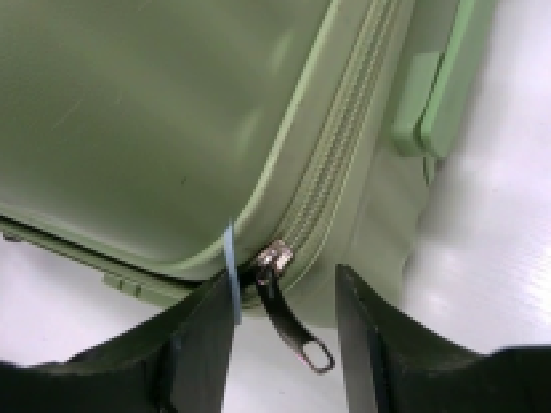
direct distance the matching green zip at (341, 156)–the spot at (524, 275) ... 13.3 cm.
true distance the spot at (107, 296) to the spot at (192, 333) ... 34.1 cm.
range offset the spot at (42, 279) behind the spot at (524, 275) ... 26.6 cm.
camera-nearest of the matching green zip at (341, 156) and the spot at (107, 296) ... The matching green zip at (341, 156).
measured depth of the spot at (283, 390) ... 25.7 cm.
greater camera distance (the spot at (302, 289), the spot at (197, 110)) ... The spot at (302, 289).
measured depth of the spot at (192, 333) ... 9.0 cm.
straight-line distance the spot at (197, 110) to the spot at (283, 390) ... 20.0 cm.
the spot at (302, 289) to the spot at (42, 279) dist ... 42.6 cm.
